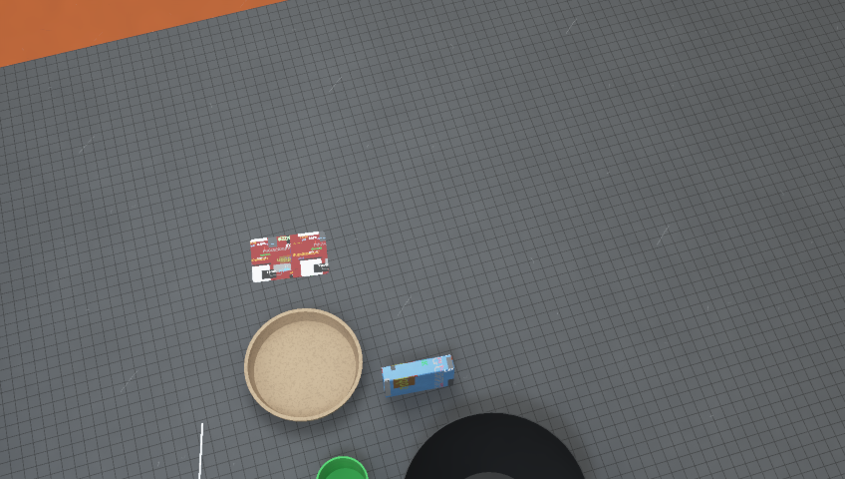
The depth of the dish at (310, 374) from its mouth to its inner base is 1.7 cm.
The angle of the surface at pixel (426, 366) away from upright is 90 degrees.
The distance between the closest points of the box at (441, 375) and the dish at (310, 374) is 2.3 cm.
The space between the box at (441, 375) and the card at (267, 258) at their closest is 14.5 cm.
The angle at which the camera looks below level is 64 degrees.
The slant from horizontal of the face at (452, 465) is 52 degrees.
